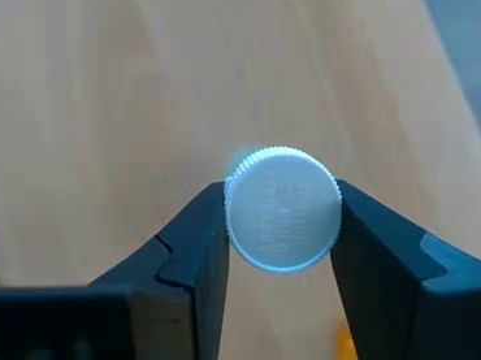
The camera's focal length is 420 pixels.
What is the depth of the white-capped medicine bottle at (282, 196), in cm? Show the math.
Real span ≈ 2.7 cm
Endpoints: (282, 147), (282, 272)
Span in the image = 272 − 147 = 125 px
Distance = focal length × real span ÷ span in the image = 420 × 2.7 ÷ 125 = 9.1 cm
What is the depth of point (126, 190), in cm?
15.3
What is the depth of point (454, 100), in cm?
17.9
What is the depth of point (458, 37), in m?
1.322
